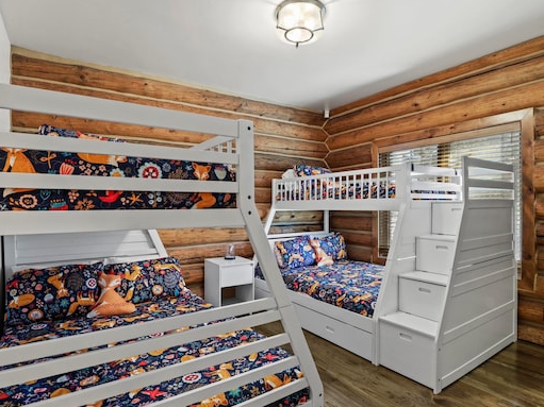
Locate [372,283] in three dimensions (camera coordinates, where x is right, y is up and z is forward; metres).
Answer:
(0.90, -0.72, 3.00)

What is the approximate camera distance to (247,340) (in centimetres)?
180

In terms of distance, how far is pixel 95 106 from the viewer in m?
1.05

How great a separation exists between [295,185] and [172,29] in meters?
1.94

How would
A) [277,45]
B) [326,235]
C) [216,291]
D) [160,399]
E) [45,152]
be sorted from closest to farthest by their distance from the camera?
[45,152], [160,399], [277,45], [216,291], [326,235]

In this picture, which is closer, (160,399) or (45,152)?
(45,152)

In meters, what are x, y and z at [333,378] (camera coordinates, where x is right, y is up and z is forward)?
(0.42, -1.21, 2.27)

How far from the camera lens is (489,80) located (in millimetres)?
3067

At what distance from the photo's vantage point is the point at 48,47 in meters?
2.82

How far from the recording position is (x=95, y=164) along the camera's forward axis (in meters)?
1.13

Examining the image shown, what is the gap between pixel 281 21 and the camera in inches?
93.2

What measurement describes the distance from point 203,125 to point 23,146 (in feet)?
1.88

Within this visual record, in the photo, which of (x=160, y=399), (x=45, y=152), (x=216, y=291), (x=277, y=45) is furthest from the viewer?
(x=216, y=291)

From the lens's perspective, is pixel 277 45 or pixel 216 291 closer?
pixel 277 45

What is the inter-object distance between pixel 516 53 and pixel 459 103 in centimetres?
56

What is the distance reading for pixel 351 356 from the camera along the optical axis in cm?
259

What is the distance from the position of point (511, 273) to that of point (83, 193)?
10.5 ft

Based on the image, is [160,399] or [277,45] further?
[277,45]

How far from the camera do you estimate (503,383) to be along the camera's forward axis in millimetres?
2199

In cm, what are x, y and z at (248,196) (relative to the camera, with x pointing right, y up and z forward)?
(-10, 3, 138)

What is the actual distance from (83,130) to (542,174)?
13.2 ft

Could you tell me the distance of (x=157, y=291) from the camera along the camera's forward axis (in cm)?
252

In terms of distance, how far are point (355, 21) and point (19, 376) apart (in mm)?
2745
